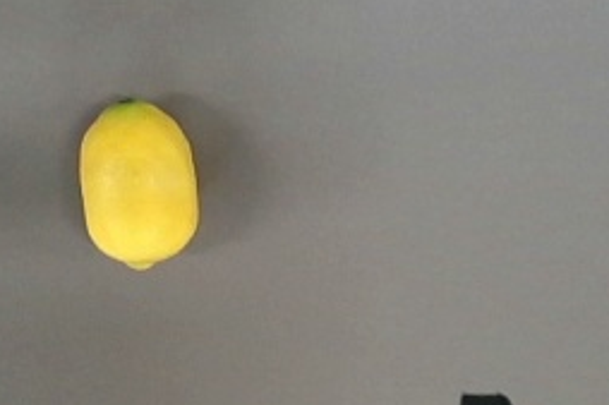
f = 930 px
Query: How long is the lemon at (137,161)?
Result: 8.7 centimeters
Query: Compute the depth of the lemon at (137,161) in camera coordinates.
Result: 46.4 centimeters
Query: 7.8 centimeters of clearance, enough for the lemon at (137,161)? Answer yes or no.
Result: yes
